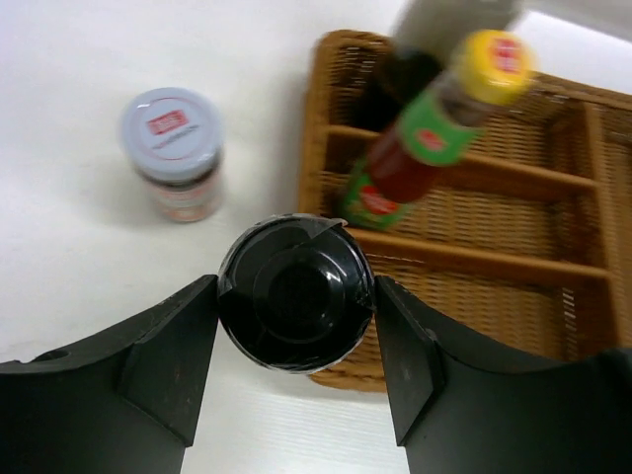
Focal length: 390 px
Prompt: So how far away from us is the point at (112,138) in this picture?
Response: Maybe 328 mm.

Prompt: Report the point-to-point distance between the point at (112,138) and the point at (30,16).
Response: Just about 144 mm.

Prompt: How far away from the viewer does the point at (53,121) sit?
Response: Estimated at 323 mm.

Prompt: Which has the larger depth value, the point at (371,307) or the point at (71,285)?
Response: The point at (71,285) is more distant.

Prompt: How distant is the point at (371,307) from the point at (71,285)?
Response: Roughly 254 mm in a straight line.

Prompt: How far back from the lens is the point at (208,272)?
Response: 313 mm, roughly.

